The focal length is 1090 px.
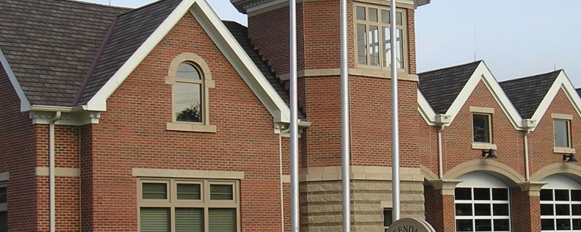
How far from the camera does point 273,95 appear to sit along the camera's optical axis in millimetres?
28159

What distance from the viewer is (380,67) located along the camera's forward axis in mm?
29642

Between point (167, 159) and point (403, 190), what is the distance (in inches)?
273

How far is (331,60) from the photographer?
95.9ft

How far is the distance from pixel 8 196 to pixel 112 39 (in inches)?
192

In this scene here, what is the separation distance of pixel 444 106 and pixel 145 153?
1320 cm

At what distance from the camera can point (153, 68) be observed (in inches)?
1042

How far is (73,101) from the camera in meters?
25.8

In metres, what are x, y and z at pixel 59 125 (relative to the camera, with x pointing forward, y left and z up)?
(25.47, 5.35, -0.22)

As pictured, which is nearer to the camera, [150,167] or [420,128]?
[150,167]

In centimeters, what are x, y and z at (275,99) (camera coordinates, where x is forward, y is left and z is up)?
(2819, 37, 43)

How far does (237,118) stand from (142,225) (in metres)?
3.72

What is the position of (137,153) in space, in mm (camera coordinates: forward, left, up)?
(25975, 3624, -879)

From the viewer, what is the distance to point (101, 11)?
2967 centimetres

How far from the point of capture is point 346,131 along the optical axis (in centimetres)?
2344

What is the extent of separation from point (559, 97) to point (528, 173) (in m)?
3.59

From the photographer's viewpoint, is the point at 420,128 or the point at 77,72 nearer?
the point at 77,72

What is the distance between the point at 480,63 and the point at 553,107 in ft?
13.0

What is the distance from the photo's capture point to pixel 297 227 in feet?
73.1

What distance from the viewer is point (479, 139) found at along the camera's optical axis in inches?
1453
